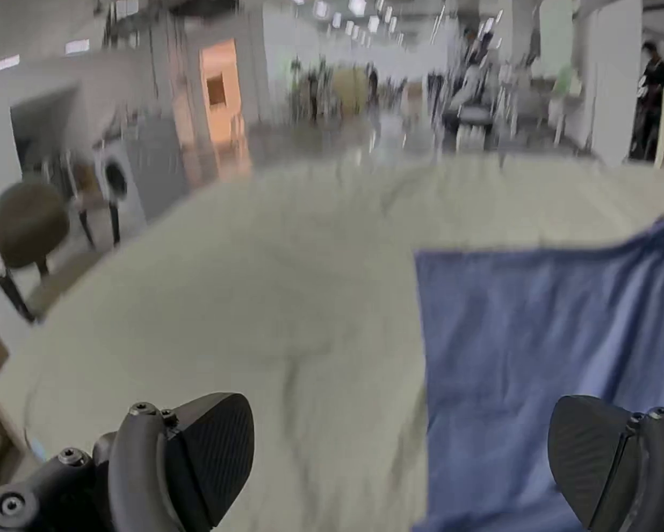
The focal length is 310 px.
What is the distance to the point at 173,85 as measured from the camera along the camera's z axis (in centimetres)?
573.4

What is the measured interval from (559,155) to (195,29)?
7.95 metres

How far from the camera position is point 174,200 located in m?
2.43

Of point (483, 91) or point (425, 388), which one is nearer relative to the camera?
point (425, 388)

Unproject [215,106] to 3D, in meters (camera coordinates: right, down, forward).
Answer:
(-2.933, -3.658, 6.412)

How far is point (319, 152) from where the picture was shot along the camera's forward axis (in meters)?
3.90

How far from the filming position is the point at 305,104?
5717 mm

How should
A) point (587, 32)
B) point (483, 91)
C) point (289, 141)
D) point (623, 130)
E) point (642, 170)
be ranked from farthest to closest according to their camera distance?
point (289, 141) > point (483, 91) > point (587, 32) > point (623, 130) > point (642, 170)

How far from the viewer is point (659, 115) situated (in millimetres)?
1848

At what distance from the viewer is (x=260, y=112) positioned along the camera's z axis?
6.30m

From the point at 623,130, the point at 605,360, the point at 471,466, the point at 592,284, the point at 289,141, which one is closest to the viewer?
the point at 471,466

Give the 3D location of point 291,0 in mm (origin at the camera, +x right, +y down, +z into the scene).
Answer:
(-1324, -5929, 5287)

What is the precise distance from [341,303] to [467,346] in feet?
0.59

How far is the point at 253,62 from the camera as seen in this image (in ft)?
18.91

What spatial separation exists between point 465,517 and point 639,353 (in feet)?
0.92

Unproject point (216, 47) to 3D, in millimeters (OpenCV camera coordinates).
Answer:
(-2981, -4907, 5711)

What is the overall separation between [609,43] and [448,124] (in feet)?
7.50

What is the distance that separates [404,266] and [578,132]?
159.83 inches

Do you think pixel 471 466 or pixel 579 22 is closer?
pixel 471 466

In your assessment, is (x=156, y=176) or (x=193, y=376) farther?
(x=156, y=176)

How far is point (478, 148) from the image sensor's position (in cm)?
300.3

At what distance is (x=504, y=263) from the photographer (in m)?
0.42

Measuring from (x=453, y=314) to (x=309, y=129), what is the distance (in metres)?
5.81
